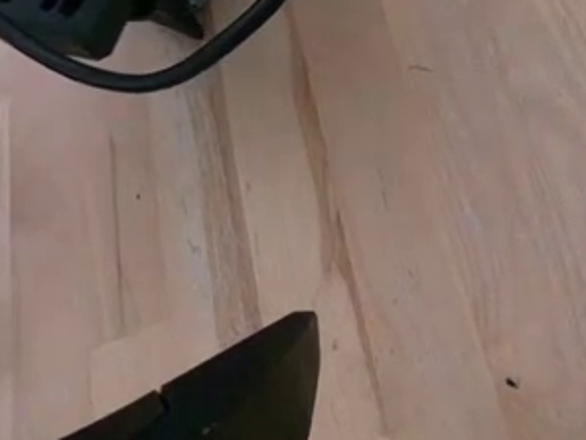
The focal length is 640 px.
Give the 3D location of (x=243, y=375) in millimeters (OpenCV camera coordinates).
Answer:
(-6, 19, 82)

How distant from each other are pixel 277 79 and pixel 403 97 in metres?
0.07

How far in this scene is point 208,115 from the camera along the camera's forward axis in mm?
354

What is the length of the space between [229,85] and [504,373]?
208 mm

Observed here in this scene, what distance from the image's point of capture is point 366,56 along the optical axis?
0.32m

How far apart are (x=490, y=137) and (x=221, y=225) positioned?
5.39 inches

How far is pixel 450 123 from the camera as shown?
28.7 centimetres

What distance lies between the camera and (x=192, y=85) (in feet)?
1.20

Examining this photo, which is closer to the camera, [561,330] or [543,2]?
[561,330]

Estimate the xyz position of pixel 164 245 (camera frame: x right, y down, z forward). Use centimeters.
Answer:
(-6.1, 1.3, 33.9)

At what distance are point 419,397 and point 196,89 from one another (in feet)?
0.68

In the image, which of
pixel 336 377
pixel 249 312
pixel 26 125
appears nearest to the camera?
pixel 336 377

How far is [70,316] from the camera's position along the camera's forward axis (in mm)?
352

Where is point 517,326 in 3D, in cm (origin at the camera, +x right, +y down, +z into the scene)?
(9.0, 4.3, 24.5)

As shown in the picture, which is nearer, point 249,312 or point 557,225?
point 557,225

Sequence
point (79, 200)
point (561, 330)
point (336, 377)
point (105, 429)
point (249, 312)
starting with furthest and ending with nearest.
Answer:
point (79, 200), point (249, 312), point (336, 377), point (561, 330), point (105, 429)

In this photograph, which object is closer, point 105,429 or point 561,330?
point 105,429

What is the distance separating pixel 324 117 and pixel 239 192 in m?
0.06

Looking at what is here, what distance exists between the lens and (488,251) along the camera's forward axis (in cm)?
26.0

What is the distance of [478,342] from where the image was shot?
0.25 meters

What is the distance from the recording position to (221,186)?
0.34m

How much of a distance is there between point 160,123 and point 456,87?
6.44 inches

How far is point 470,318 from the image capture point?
10.05 inches
